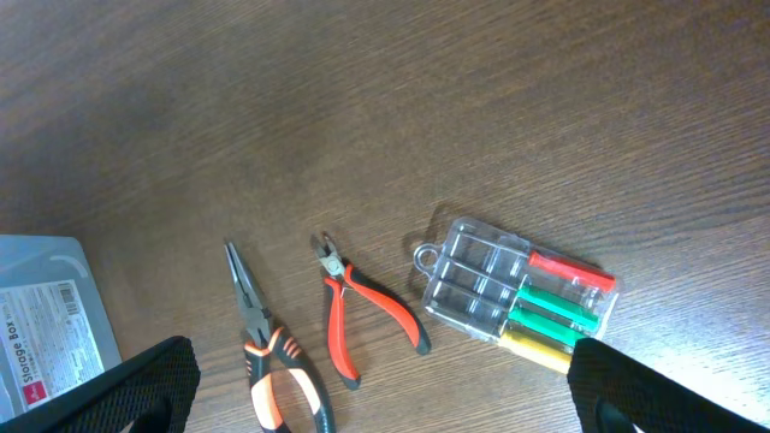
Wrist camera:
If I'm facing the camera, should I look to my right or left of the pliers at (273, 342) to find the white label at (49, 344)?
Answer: right
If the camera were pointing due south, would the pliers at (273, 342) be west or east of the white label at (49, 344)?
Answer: west
